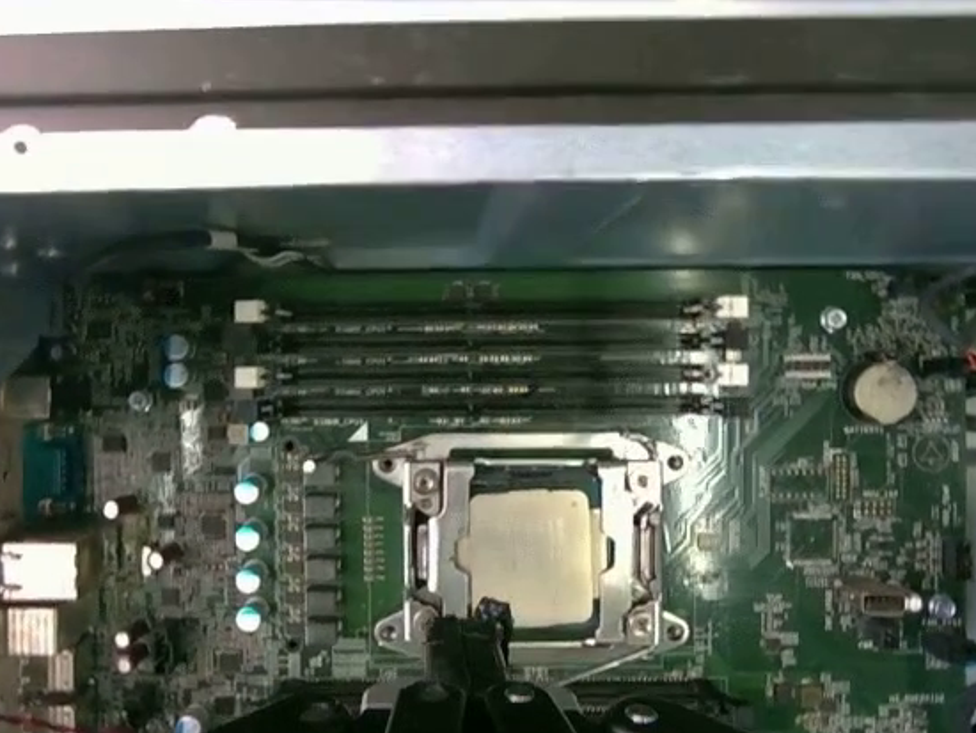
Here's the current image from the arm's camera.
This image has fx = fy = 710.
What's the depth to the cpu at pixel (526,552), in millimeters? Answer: 224 millimeters
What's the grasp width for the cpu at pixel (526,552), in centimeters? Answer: 4.2 centimeters
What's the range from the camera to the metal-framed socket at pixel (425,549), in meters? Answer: 0.227 meters
